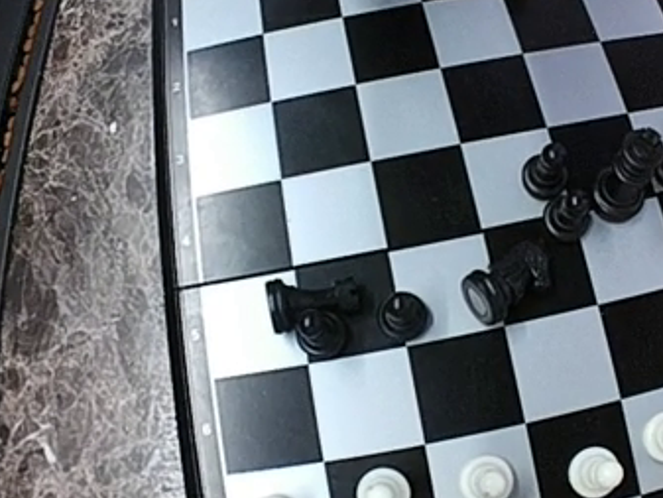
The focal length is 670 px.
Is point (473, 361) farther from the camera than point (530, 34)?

no

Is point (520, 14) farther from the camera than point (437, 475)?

yes

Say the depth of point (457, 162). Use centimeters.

22.6 cm

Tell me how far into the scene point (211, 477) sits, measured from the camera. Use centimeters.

20.6 cm

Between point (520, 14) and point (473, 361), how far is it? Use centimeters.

13.2 cm

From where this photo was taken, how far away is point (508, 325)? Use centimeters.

20.8 cm

